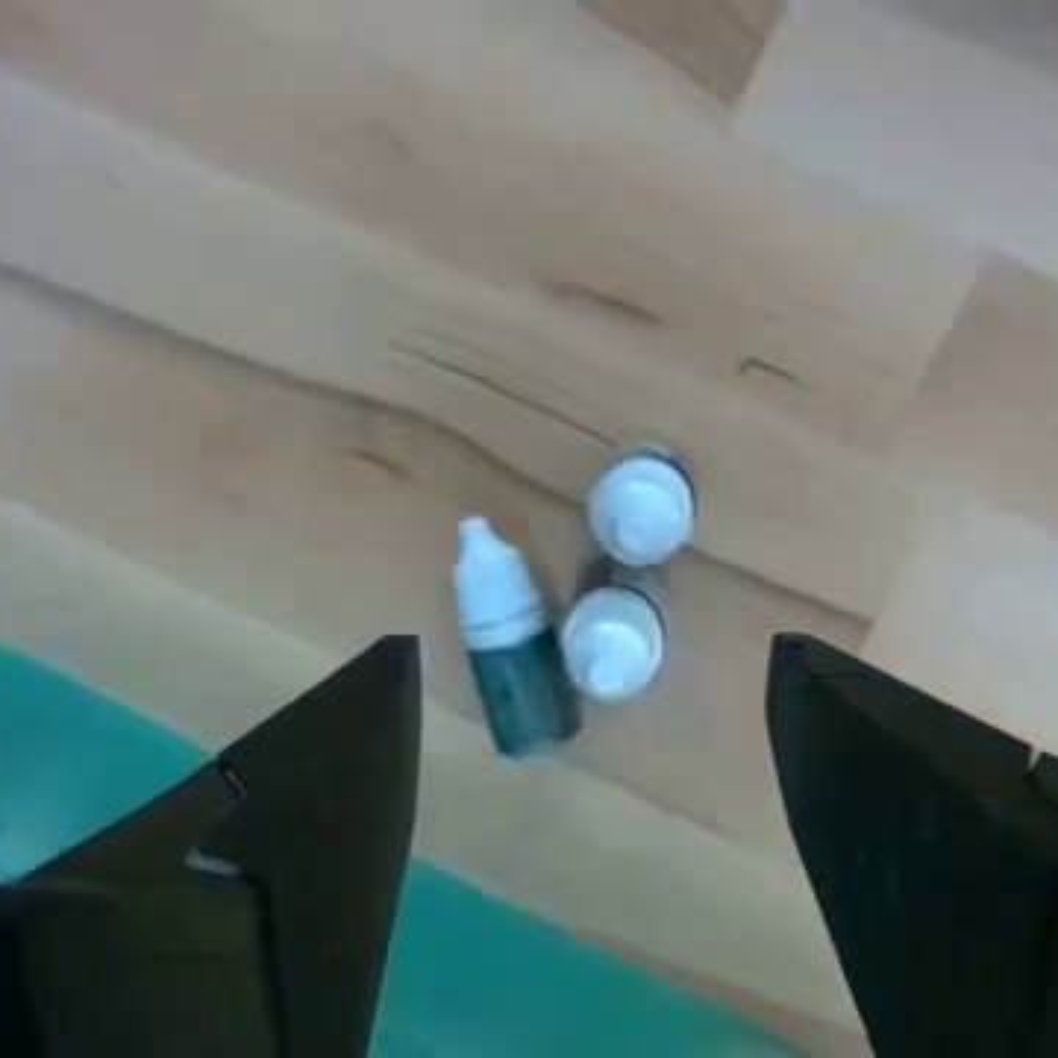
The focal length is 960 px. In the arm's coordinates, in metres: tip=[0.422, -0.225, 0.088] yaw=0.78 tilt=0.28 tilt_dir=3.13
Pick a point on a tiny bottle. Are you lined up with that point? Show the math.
Tiny bottle: pixel (618, 618)
Going straight down, the gripper lands at: (648, 584)
Offset right in the picture ≈ -0.005 m
Offset up in the picture ≈ -0.006 m
Picture right, in the arm's axes = (cos(yaw), sin(yaw)) = (cos(0.78), sin(0.78)) = (0.711, 0.703)
Picture up, in the arm's axes = (-sin(yaw), cos(yaw)) = (-0.703, 0.711)
Move = offset right × picture right + offset up × picture up = -0.005 × (0.711, 0.703) + (-0.006) × (-0.703, 0.711) = (0.001, -0.008) m
Target = tip + move = (0.422, -0.225) + (0.001, -0.008) = (0.423, -0.233) m
Distance to move = √(0.001² + (-0.008)²) = 0.008 m
Lined up (within 0.02 m)? 0.008 < 0.02, so yes
